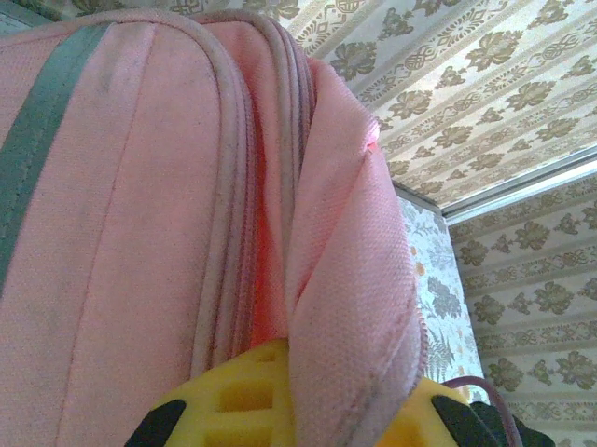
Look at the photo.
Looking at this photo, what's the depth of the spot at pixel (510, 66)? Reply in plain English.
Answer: In this image, the depth of the spot at pixel (510, 66) is roughly 53.0 centimetres.
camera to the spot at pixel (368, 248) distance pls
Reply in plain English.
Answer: The spot at pixel (368, 248) sits 6.9 centimetres from the camera.
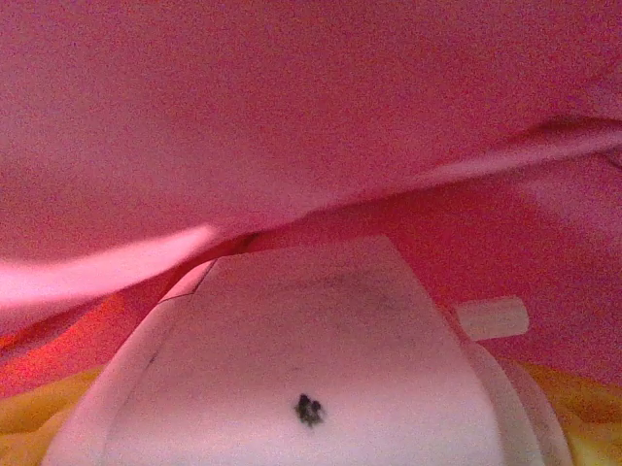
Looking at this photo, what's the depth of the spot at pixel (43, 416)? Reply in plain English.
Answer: In this image, the depth of the spot at pixel (43, 416) is roughly 6.7 centimetres.
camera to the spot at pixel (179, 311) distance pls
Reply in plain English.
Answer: The spot at pixel (179, 311) sits 8.3 centimetres from the camera.
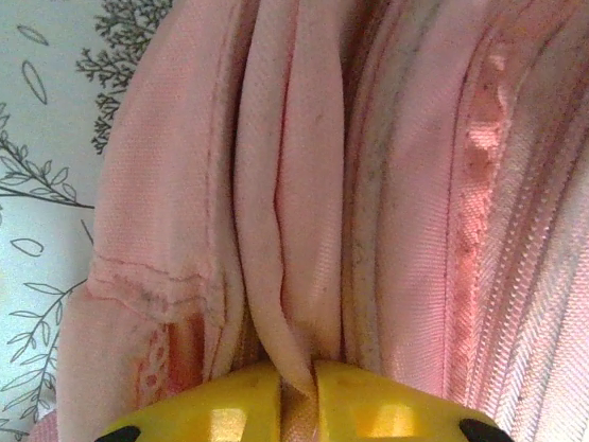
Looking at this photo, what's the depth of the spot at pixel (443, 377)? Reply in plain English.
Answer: In this image, the depth of the spot at pixel (443, 377) is roughly 10.5 centimetres.
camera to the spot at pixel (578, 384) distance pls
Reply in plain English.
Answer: The spot at pixel (578, 384) sits 10.6 centimetres from the camera.
